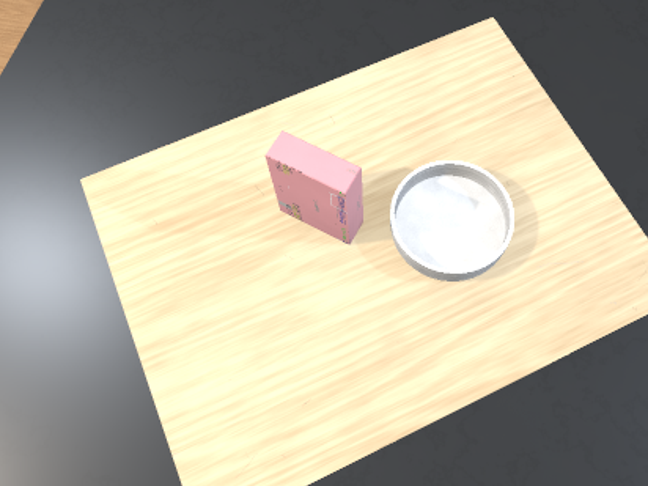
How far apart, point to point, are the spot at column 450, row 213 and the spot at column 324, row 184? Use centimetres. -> 14.1 cm
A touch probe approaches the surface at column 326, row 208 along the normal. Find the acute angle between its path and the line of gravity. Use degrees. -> 90 degrees
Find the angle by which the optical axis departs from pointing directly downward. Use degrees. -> 22 degrees
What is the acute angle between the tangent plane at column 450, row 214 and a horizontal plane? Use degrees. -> 0 degrees
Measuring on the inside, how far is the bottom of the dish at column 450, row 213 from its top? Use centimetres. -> 2.0 cm
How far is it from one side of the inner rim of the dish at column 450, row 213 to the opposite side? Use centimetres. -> 9.6 cm
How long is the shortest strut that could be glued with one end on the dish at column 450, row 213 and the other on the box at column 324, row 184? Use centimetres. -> 2.2 cm
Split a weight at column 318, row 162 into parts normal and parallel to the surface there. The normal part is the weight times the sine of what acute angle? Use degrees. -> 90 degrees
